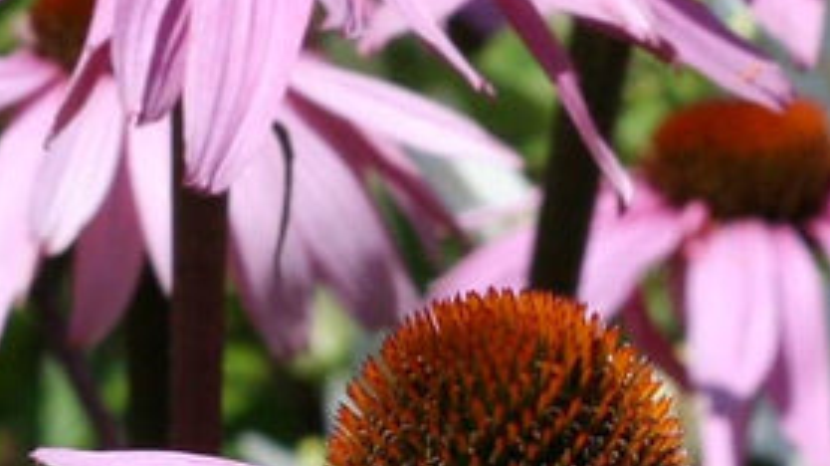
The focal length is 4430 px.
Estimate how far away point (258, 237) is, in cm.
53.9
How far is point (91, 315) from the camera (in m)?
0.544
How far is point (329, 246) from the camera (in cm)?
53.5
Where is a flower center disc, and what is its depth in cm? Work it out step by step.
Position in the image: (506, 443)
Edges: (329, 446), (682, 443)
Apparent span = sqrt((682 - 329)^2 + (446 - 443)^2) = 353 px
Real span ≈ 3.3 cm
Depth = focal length * real span / apparent span = 4430 * 3.3 / 353 = 41.4 cm
